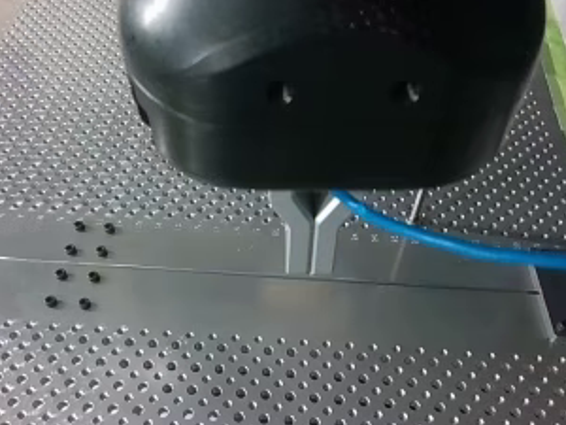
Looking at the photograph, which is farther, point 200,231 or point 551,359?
point 200,231

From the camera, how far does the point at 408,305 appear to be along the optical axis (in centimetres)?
52.5

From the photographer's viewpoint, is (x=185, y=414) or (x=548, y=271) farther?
(x=548, y=271)

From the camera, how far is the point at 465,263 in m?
0.561

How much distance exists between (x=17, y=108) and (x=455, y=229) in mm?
528

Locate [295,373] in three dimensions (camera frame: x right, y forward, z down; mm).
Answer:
(10, 476, 134)

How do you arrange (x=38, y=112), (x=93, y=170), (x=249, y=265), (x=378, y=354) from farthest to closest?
(x=38, y=112)
(x=93, y=170)
(x=249, y=265)
(x=378, y=354)

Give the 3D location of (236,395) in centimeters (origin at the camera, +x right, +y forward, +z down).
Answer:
(-3.8, 46.2, 15.0)

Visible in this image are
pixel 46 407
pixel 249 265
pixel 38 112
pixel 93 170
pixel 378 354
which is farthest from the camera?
pixel 38 112

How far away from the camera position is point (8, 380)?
0.459 meters

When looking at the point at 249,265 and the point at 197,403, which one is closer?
the point at 197,403

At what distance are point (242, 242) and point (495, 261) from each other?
0.809 feet

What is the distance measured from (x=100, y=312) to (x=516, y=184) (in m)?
0.454

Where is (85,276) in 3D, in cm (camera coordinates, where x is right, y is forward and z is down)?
(-18.5, 53.2, 6.0)

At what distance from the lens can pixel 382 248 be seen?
1.866 ft

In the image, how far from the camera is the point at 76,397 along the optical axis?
0.453m

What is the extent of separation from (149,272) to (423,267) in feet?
0.859

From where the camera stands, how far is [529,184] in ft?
2.090

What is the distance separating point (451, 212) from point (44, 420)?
1.413 feet

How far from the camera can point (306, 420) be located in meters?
0.447

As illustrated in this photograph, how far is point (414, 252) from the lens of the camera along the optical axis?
0.568 m

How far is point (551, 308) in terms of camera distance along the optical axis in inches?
20.67

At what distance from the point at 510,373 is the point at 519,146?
0.299 meters
